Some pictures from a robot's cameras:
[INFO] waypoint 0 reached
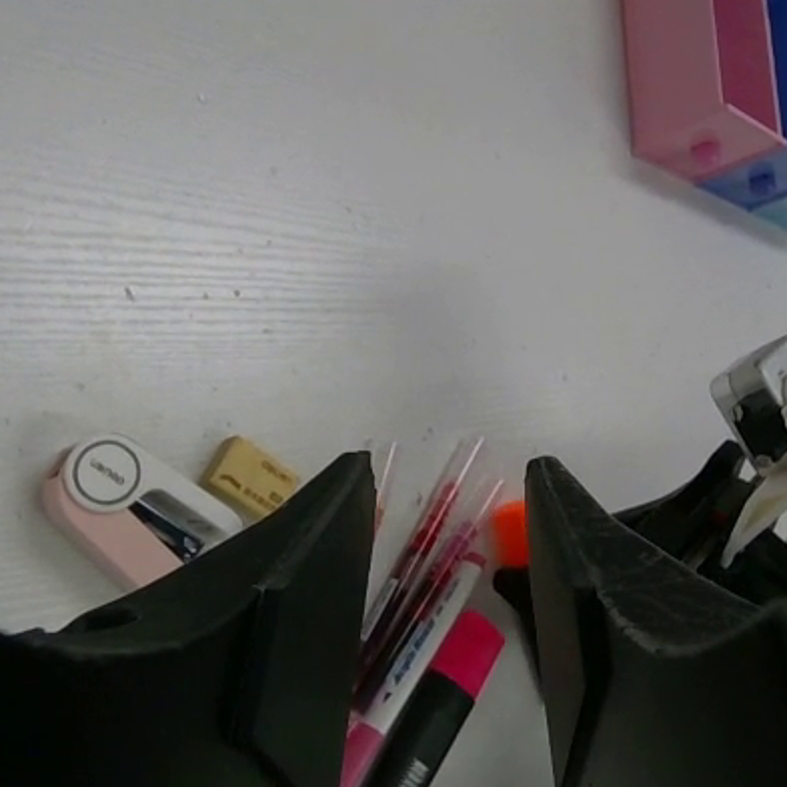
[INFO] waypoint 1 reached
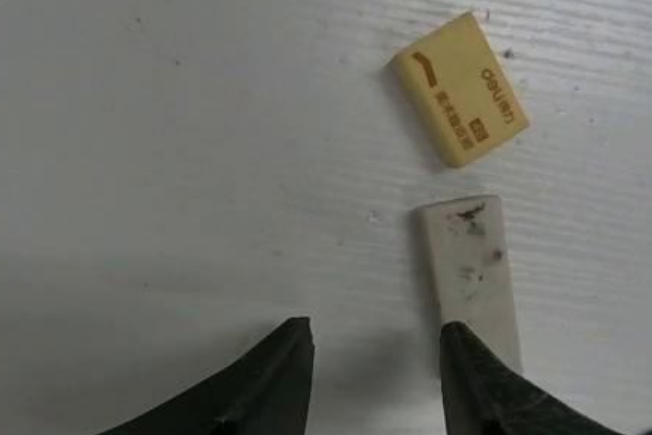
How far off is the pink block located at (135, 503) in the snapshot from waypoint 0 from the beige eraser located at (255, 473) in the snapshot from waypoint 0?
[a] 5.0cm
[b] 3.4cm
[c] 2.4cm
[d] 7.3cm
a
